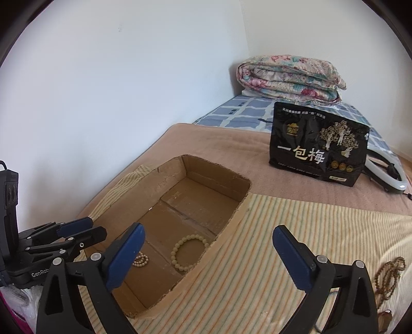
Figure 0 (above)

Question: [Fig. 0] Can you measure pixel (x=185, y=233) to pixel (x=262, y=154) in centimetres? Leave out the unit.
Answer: 27.7

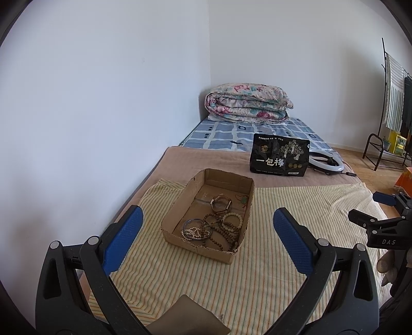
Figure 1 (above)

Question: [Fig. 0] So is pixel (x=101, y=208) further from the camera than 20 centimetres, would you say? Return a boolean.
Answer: true

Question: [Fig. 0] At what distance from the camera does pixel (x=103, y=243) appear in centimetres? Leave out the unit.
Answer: 22.6

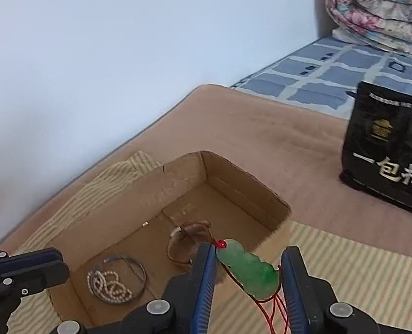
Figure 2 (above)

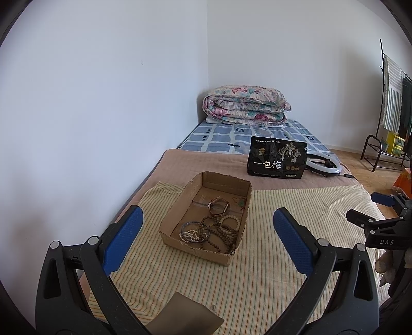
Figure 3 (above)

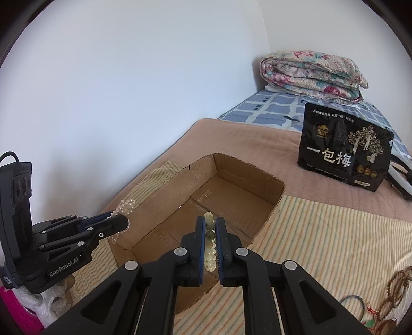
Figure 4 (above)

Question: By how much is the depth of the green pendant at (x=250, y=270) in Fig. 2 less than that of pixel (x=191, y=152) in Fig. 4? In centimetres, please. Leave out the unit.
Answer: 33.8

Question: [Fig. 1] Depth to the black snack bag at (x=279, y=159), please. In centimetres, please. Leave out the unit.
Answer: 55.9

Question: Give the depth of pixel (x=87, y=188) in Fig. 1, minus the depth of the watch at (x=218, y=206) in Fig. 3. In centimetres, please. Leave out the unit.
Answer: -13.5

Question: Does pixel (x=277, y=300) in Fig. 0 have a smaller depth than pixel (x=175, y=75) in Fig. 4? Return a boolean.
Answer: true

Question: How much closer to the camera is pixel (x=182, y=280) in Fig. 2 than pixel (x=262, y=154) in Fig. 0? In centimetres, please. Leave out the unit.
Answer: 30.3

